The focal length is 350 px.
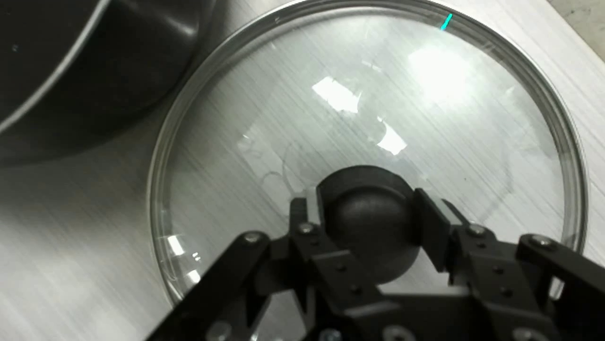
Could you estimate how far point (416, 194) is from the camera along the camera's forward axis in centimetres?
16.7

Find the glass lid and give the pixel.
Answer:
(351,142)

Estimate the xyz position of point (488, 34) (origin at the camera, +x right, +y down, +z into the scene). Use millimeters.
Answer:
(104, -77, 195)

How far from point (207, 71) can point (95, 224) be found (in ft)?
0.421

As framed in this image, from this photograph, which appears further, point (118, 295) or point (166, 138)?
point (118, 295)

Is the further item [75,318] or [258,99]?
[75,318]

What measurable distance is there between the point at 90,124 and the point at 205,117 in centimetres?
8.1

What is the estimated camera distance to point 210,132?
0.215m

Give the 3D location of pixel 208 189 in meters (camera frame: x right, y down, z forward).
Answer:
(-0.060, 0.011, 0.219)

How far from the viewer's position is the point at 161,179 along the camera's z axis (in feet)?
0.719

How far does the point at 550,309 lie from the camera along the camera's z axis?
0.118 meters

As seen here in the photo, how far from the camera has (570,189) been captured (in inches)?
7.78

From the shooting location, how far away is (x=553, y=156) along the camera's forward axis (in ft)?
0.648

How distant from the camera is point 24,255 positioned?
240 mm

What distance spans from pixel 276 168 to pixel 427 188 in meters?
0.091

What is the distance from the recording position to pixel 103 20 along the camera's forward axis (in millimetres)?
98

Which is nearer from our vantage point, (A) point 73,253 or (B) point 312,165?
(B) point 312,165

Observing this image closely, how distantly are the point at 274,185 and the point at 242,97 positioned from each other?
57mm
